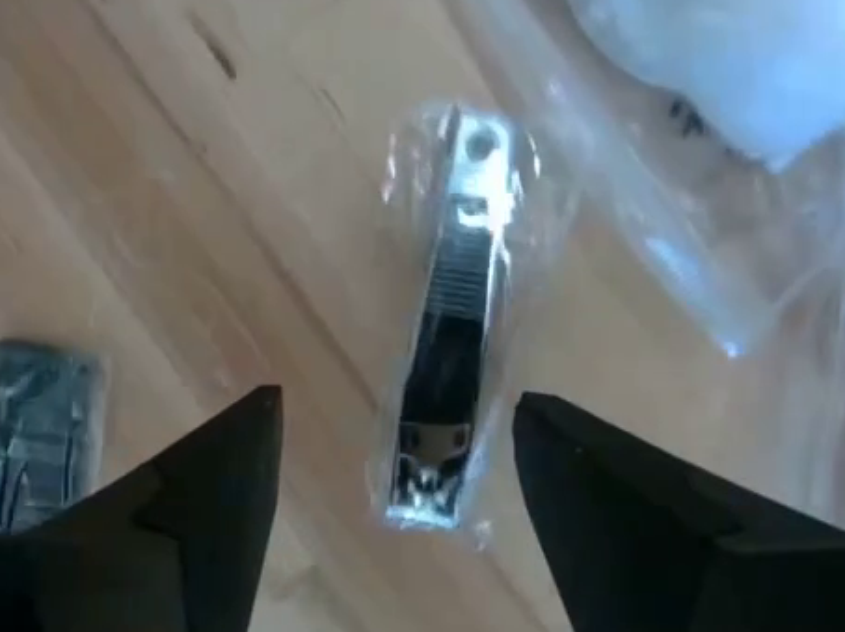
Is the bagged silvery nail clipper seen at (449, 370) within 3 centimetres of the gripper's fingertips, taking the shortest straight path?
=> yes
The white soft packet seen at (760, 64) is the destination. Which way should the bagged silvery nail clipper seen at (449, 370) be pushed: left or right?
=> right
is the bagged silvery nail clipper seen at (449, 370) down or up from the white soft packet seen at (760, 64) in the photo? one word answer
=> down
